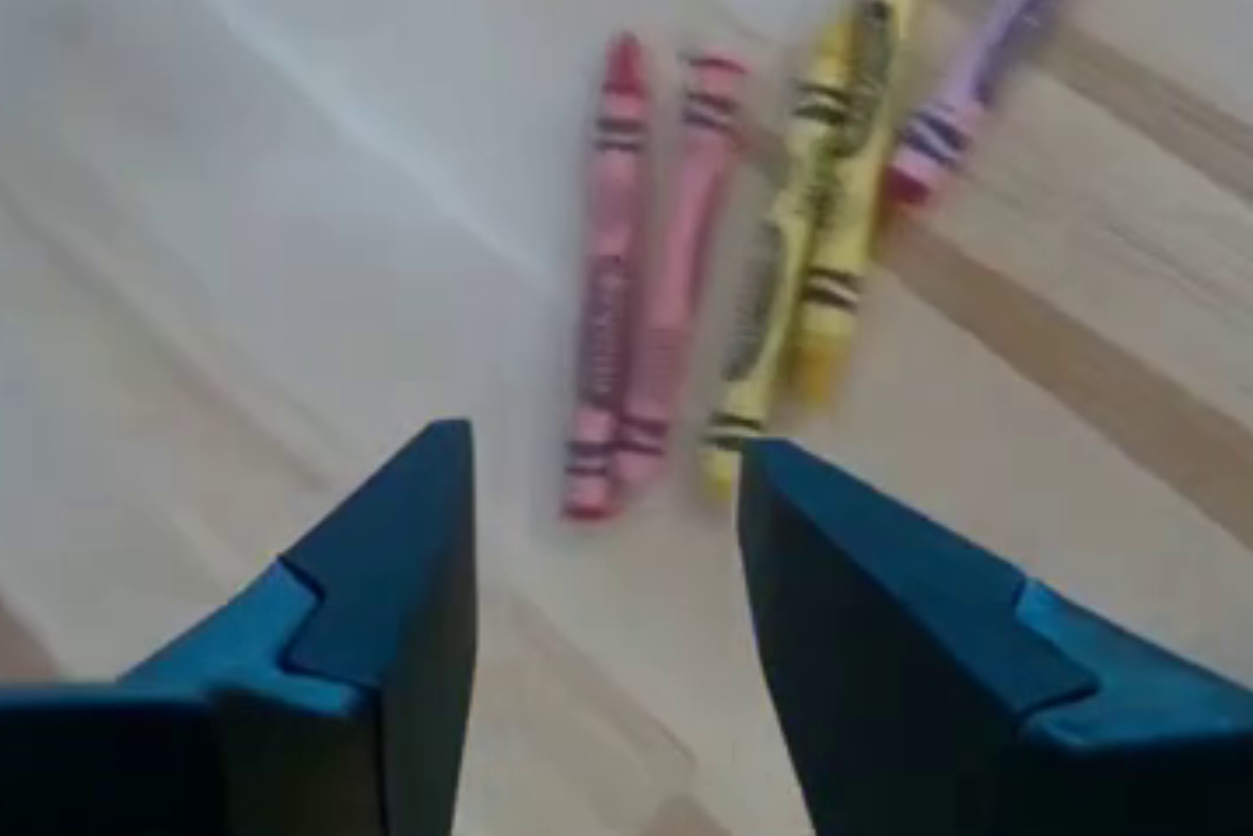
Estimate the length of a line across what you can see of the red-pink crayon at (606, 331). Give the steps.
Physical size ≈ 9.2 cm
Opposite edges: (592, 517), (629, 36)
Size in pixels = √((629 - 592)² + (517 - 36)²) = 482 px
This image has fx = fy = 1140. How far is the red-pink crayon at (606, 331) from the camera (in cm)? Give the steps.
Depth = focal length · physical size / size in pixels = 1140 · 9.2 / 482 = 21.8 cm
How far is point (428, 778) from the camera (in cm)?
7.8
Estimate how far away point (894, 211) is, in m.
0.205
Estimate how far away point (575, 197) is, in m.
0.225
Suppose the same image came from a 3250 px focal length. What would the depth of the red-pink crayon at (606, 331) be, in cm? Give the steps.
Depth = focal length · physical size / size in pixels = 3250 · 9.2 / 482 = 62.0 cm
